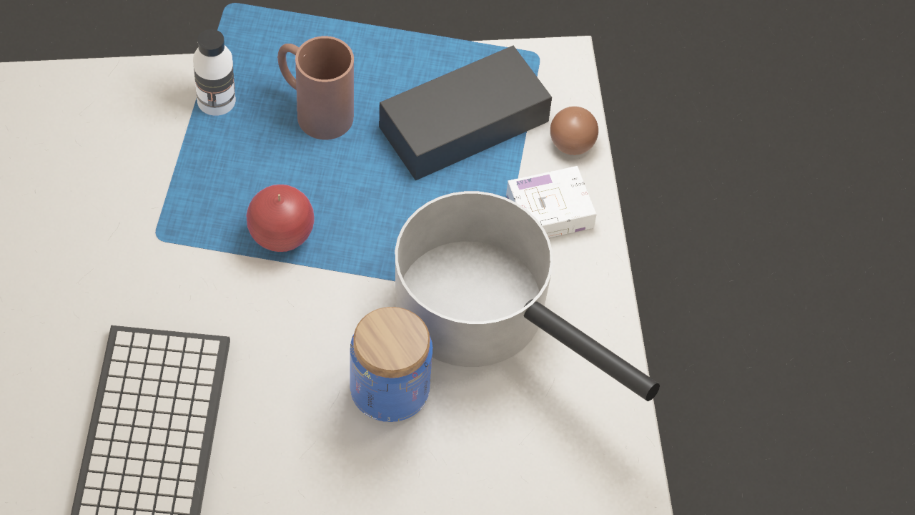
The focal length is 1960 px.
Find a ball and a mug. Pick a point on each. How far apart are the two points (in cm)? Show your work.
Ball: at (574, 130), depth ≈ 225.3 cm
Mug: at (322, 85), depth ≈ 220.5 cm
Offset in the image plane ≈ 29.1 cm
Depth offset = 225.3 − 220.5 = 4.8 cm
Distance = √(offset in the image plane² + depth offset²) = √(29.1² + 4.8²) = 29.5 cm
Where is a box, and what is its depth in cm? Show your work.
Position in the image: (555, 200)
Edges: (544, 173), (558, 235)
Span in the image = √((558 − 544)² + (235 − 173)²) = 64 px
Real span ≈ 7.5 cm
Distance from the camera = focal length × real span / span in the image = 1960 × 7.5 / 64 = 229.7 cm
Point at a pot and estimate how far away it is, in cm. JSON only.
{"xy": [489, 281], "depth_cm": 219.0}
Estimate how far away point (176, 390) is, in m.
2.086
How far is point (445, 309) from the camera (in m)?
2.168
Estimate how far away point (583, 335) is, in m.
2.037
